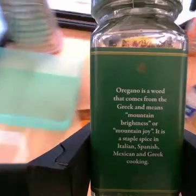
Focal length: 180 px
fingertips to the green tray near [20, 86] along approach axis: 35.5 cm
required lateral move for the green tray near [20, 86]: Left
